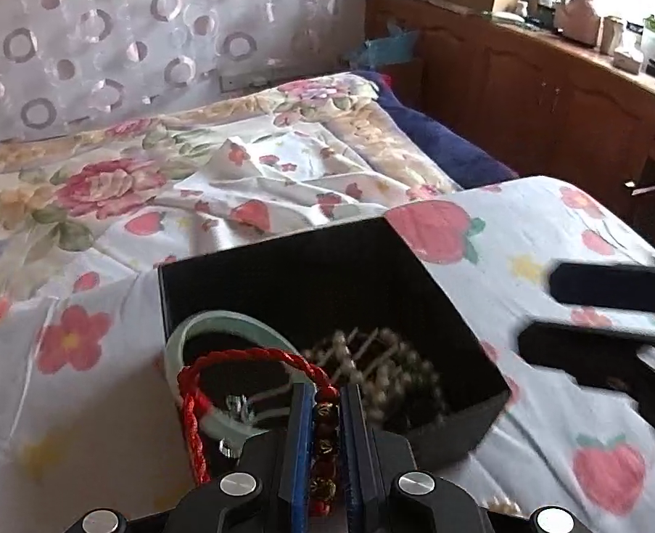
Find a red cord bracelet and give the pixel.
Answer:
(248, 366)

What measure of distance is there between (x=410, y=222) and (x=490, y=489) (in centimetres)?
21.2

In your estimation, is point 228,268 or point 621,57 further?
point 621,57

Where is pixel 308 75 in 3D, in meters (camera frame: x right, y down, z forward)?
(-0.090, -0.914, 2.005)

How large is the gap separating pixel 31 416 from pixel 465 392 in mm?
237

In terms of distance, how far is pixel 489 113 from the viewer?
1.539m

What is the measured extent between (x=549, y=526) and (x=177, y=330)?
0.154m

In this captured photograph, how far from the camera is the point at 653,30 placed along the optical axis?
3.515 ft

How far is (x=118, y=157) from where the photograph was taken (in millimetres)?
1007

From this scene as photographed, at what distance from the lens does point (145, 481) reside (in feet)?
0.611

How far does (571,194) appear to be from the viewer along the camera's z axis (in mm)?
394

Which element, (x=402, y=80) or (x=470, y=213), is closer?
(x=470, y=213)

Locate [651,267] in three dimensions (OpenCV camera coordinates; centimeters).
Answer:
(11.4, -0.1, 12.7)

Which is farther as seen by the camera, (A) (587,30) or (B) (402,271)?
(A) (587,30)

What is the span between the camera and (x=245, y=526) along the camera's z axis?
0.226 ft

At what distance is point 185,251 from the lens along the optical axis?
734mm

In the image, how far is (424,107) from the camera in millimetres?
1848

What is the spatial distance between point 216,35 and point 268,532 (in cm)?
204.8
